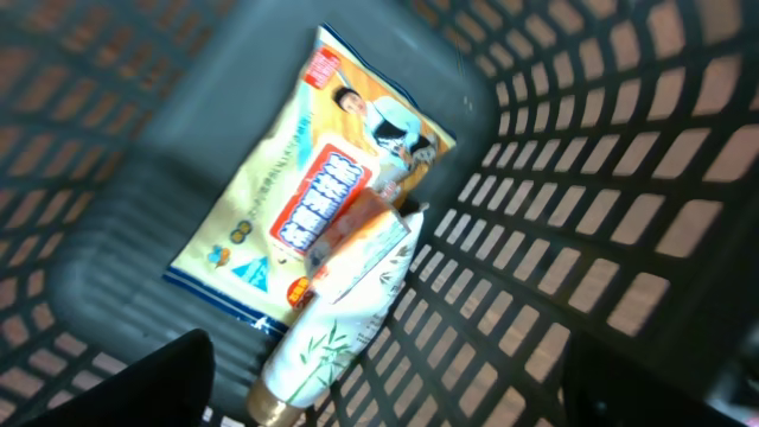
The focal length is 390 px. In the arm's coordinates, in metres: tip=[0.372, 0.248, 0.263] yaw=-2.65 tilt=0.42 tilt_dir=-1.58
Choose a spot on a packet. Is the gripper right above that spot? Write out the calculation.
Packet: pixel (351, 141)
Spot straight below the gripper: (325, 240)
Error right in the picture: about 0.020 m
Error up in the picture: about 0.070 m
Picture right, in the arm's axes = (cos(yaw), sin(yaw)) = (cos(-2.65), sin(-2.65)) = (-0.882, -0.472)
Picture up, in the arm's axes = (-sin(yaw), cos(yaw)) = (0.472, -0.882)
Move = error right * picture right + error up * picture up = 0.020 * (-0.882, -0.472) + 0.070 * (0.472, -0.882) = (0.015, -0.071) m
Goal = tip + move = (0.372, 0.248) + (0.015, -0.071) = (0.387, 0.177) m
Length of the move = sqrt(0.015^2 + (-0.071)^2) = 0.073 m
Lined up (within 0.02 m)? 0.073 >= 0.02, so no
